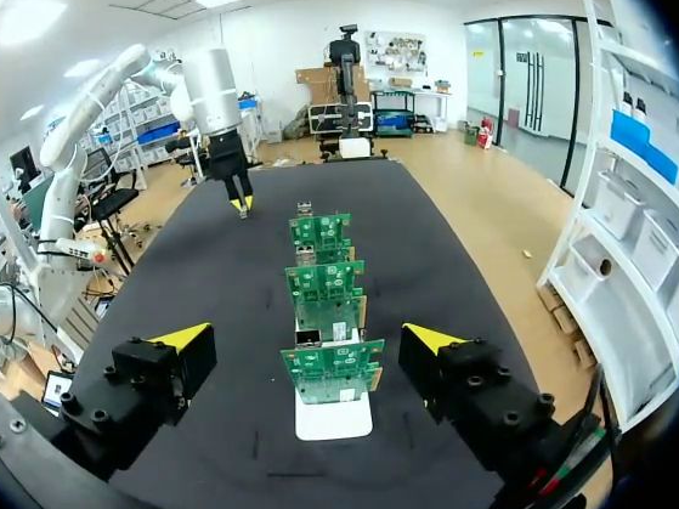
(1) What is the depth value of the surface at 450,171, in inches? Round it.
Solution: About 99 inches.
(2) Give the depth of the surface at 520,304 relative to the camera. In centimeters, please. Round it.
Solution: About 116 centimeters.
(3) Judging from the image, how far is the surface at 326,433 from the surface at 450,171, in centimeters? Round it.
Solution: About 280 centimeters.
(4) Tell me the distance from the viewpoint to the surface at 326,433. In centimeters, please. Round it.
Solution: About 22 centimeters.
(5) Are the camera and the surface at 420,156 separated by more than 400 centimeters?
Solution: No.
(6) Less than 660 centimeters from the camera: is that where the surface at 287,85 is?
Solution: Yes.
